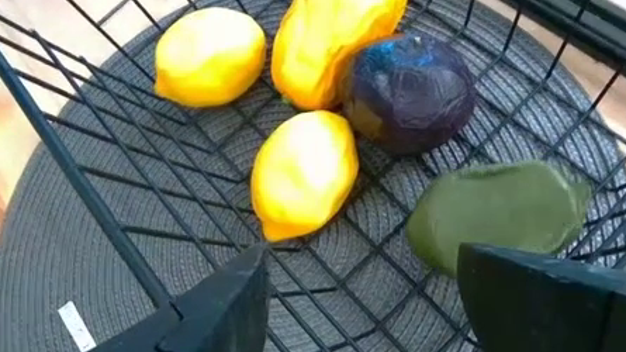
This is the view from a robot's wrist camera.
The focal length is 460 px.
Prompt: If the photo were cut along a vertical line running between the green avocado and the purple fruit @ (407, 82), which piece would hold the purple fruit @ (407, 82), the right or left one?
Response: Left.

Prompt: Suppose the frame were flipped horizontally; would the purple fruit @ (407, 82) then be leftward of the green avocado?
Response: No.

